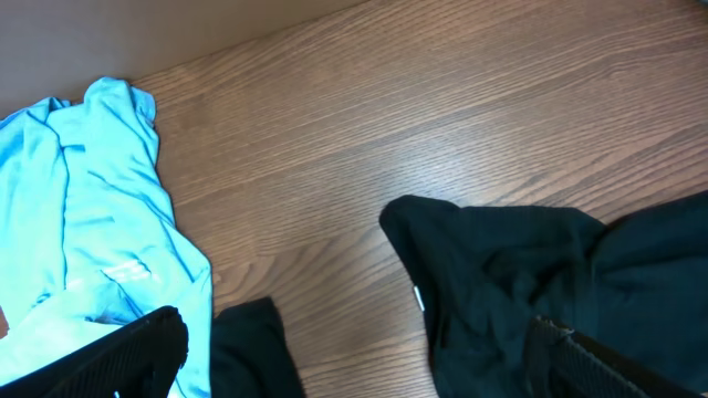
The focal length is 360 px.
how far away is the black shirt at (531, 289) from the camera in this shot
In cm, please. The depth is 34.4 cm.
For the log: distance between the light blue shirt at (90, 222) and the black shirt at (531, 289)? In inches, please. 18.5 in or so.
